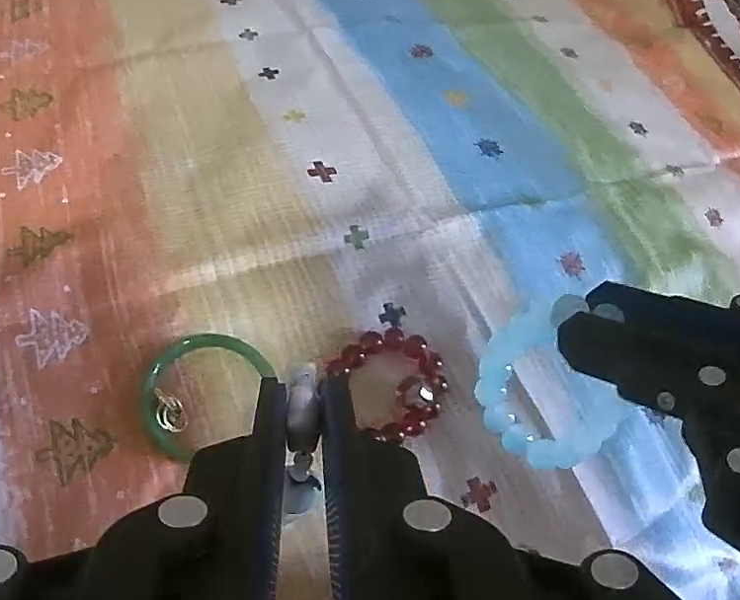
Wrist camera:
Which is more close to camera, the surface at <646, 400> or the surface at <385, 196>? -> the surface at <646, 400>
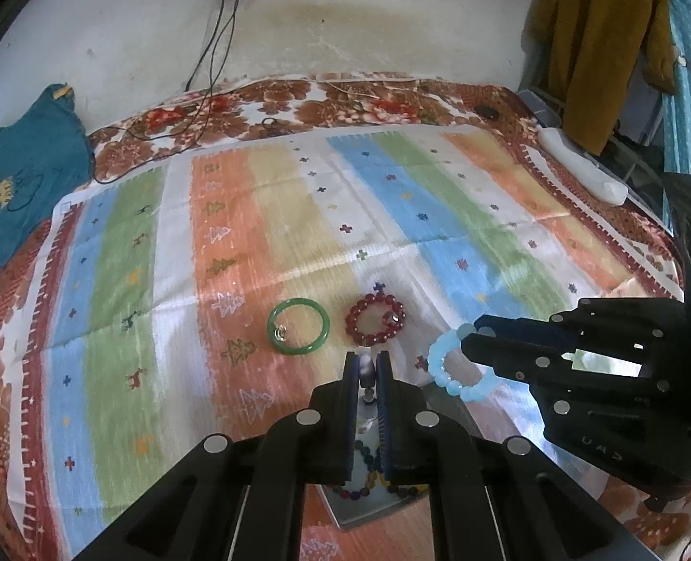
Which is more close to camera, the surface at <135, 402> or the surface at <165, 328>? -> the surface at <135, 402>
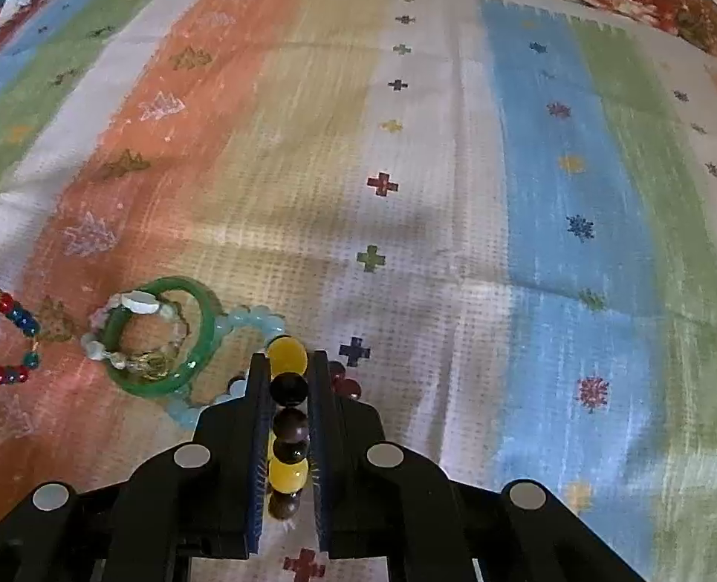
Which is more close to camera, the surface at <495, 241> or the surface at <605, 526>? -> the surface at <605, 526>
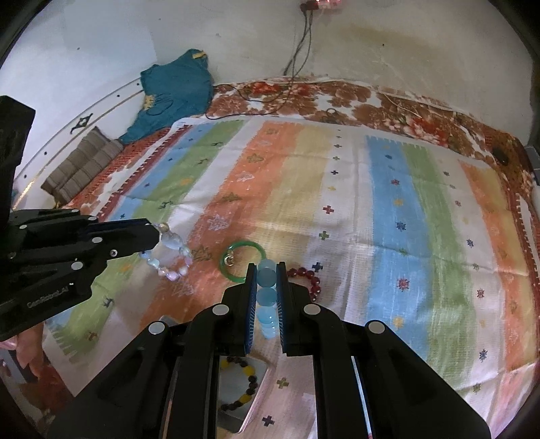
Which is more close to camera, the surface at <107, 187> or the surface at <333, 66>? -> the surface at <107, 187>
